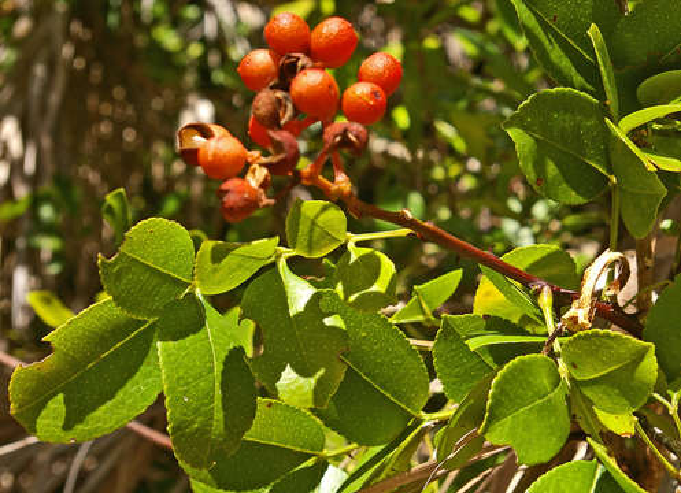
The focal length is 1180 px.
How wide should I open the fingers to get around the green leaf at (204, 381) (inches)?

0.5in

Is the cluster of red berries small enough across to fit a 3in opening?

yes

Tell me how long the green leaf at (204, 381) is, end to end. In inches, please.

1.0in

How much length does the reddish stem at (472, 251) have (inches)?

2.2in

